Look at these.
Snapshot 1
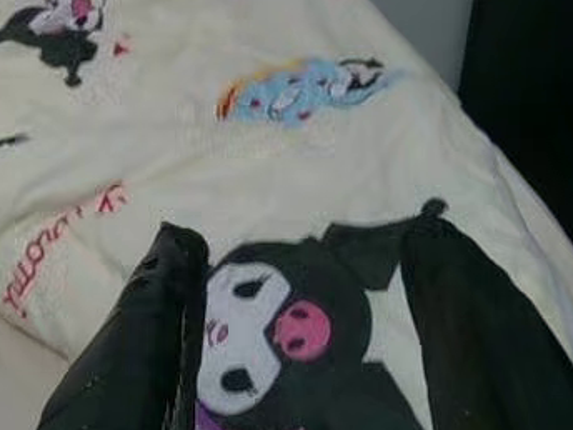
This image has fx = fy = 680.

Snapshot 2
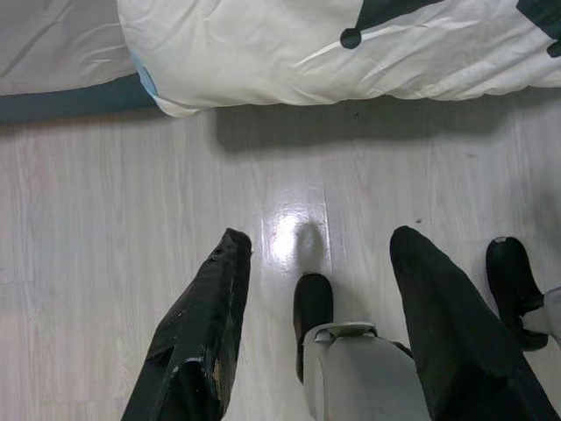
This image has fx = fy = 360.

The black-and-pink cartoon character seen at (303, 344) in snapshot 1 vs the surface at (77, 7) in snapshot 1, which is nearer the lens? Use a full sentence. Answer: Between the black-and-pink cartoon character seen at (303, 344) in snapshot 1 and the surface at (77, 7) in snapshot 1, the one more in the foreground is the black-and-pink cartoon character seen at (303, 344) in snapshot 1.
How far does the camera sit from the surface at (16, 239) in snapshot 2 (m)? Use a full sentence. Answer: In camera coordinates, the surface at (16, 239) in snapshot 2 has a depth of 0.676 m.
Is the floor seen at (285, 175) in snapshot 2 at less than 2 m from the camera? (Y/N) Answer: Y.
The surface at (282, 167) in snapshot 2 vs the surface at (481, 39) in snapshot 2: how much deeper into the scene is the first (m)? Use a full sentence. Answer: Compared with the surface at (481, 39) in snapshot 2, the surface at (282, 167) in snapshot 2 is farther from the lens by 0.336 m.
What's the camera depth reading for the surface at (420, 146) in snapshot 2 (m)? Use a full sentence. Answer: The depth of the surface at (420, 146) in snapshot 2 is 0.642 m.
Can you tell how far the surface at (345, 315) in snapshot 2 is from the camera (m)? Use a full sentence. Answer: The estimated depth of the surface at (345, 315) in snapshot 2 from the camera is 0.637 m.
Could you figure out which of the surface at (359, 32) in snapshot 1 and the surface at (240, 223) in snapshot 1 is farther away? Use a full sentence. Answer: Of the surface at (359, 32) in snapshot 1 and the surface at (240, 223) in snapshot 1, the one farther from the camera is the surface at (359, 32) in snapshot 1.
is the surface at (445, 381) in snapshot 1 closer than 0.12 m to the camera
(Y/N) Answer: Y.
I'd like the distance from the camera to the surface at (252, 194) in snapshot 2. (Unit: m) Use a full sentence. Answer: The camera is separated from the surface at (252, 194) in snapshot 2 by 0.655 m.
